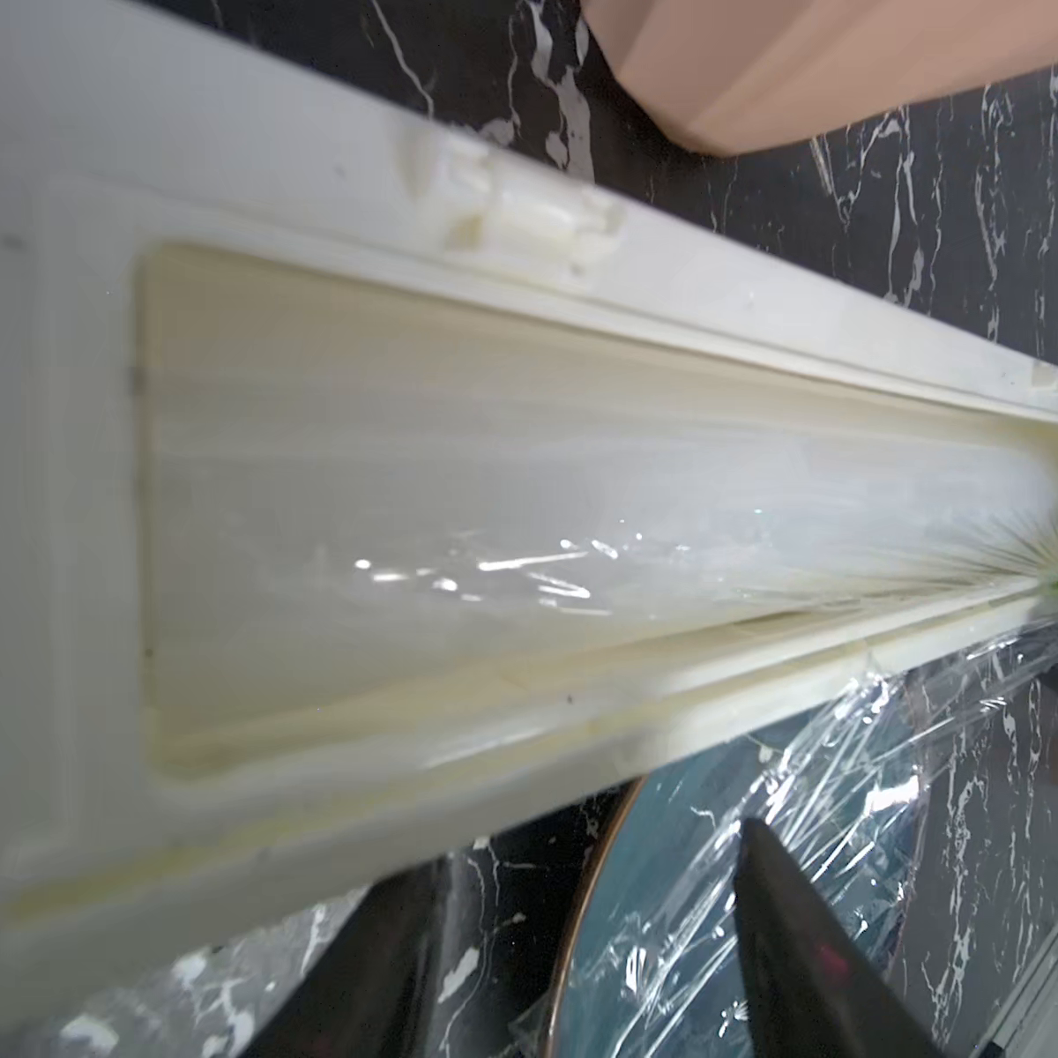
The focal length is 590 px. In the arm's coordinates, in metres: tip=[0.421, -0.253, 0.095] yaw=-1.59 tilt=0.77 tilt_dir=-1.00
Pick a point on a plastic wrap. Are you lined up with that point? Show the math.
Plastic wrap: pixel (634, 989)
Going straight down, the gripper lands at: (409, 704)
Error right in the image ≈ 0.068 m
Error up in the image ≈ -0.103 m
Image right, in the arm's axes = (cos(yaw), sin(yaw)) = (cos(-1.59), sin(-1.59)) = (-0.019, -1.000)
Image up, in the arm's axes = (-sin(yaw), cos(yaw)) = (1.000, -0.019)
Move = error right * image right + error up * image up = 0.068 * (-0.019, -1.000) + (-0.103) * (1.000, -0.019) = (-0.104, -0.066) m
Goal = tip + move = (0.421, -0.253) + (-0.104, -0.066) = (0.317, -0.319) m
Distance to move = sqrt((-0.104)^2 + (-0.066)^2) = 0.123 m
Lined up (within 0.02 m)? 0.123 >= 0.02, so no
